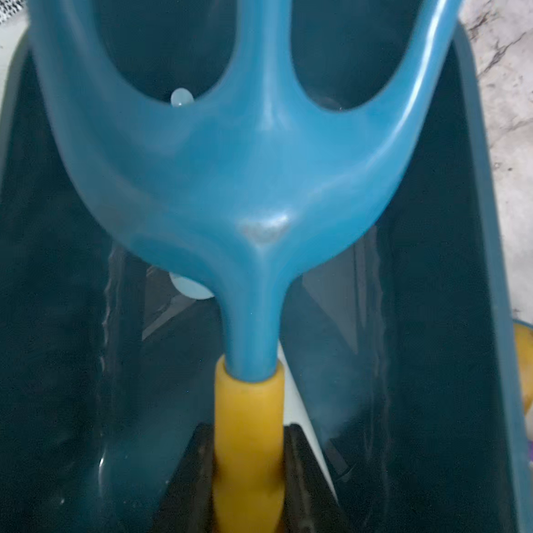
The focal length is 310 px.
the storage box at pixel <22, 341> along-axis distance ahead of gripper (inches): 0.9
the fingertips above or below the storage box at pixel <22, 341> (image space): below
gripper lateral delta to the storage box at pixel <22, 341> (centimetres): 7.9 to the left
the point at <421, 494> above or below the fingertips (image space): below
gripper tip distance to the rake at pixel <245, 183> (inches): 2.9
